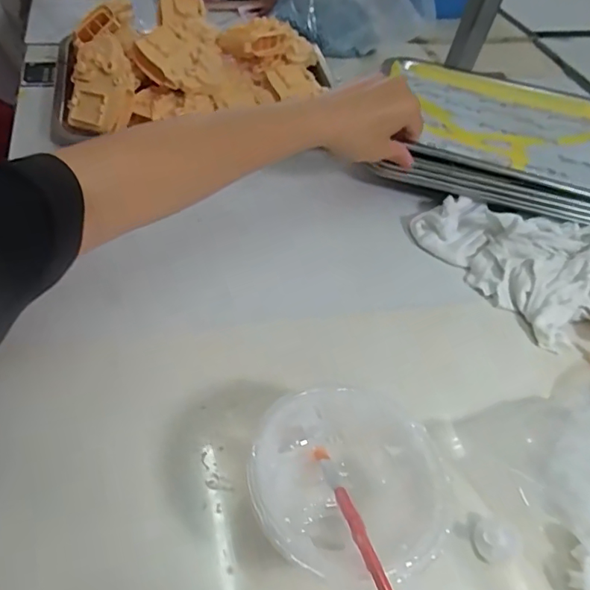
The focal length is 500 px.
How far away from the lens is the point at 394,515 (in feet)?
0.993

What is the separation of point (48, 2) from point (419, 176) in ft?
2.306

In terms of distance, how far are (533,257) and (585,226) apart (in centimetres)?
7.6

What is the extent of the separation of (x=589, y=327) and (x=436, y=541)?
297 mm

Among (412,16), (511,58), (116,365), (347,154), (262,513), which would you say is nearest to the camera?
(262,513)

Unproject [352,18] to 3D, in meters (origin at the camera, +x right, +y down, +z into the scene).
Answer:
(0.080, -0.409, 0.775)

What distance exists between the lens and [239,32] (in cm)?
62.6

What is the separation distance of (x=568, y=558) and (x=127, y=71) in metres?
0.554

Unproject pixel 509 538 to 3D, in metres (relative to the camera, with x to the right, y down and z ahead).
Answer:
(0.132, 0.153, 0.327)

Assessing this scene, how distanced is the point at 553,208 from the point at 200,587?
472 millimetres

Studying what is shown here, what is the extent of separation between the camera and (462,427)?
1.265ft

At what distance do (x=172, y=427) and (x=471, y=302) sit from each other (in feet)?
0.964

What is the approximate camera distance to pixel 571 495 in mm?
362

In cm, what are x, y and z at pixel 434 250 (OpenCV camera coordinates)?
(13.3, -4.3, 51.2)

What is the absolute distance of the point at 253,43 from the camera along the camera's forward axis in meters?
0.610

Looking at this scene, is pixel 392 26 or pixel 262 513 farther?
pixel 392 26

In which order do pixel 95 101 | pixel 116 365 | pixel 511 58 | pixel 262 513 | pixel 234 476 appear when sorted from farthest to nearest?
pixel 511 58
pixel 95 101
pixel 116 365
pixel 234 476
pixel 262 513

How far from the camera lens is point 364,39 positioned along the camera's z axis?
30.09 inches

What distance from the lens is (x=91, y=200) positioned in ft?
1.032

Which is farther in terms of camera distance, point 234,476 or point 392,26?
point 392,26

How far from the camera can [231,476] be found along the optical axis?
33.1cm

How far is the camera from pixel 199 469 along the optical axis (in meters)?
0.331

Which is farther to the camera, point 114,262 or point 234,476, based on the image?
point 114,262
